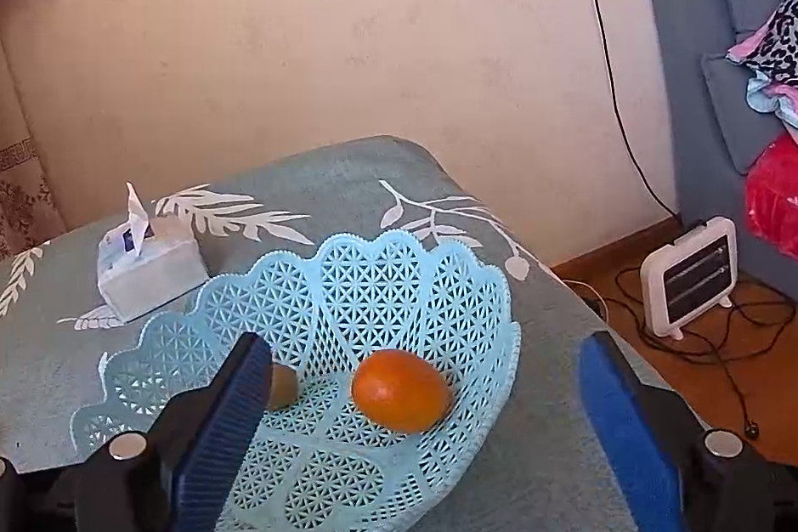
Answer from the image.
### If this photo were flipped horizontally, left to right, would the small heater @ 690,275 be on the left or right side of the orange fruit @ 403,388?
Left

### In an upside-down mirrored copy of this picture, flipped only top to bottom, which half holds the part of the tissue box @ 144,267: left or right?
Left

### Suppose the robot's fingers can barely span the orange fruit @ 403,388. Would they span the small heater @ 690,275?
No

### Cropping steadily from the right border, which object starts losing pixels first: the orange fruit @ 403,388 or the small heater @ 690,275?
The small heater

